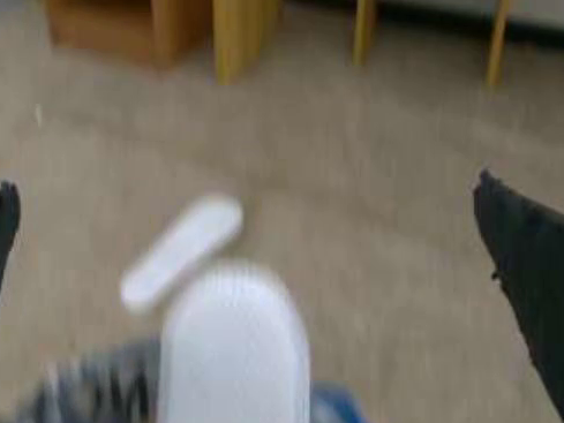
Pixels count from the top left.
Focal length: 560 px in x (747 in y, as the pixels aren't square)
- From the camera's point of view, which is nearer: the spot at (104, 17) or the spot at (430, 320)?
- the spot at (430, 320)
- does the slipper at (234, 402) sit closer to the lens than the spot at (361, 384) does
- yes
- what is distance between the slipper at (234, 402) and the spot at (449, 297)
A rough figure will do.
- 78 centimetres
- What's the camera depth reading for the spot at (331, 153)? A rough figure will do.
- 129 centimetres
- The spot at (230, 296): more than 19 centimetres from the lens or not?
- yes
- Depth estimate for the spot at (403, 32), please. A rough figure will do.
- 170 centimetres
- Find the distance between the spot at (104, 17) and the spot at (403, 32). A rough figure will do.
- 87 centimetres
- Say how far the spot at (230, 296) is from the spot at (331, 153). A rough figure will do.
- 100 centimetres
